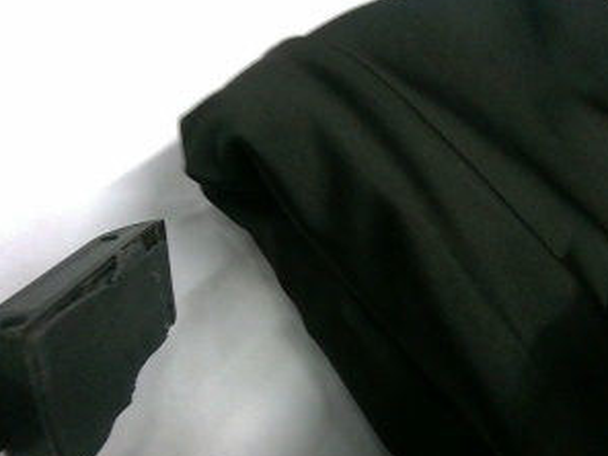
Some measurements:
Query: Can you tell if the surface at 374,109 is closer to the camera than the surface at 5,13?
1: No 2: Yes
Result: 2
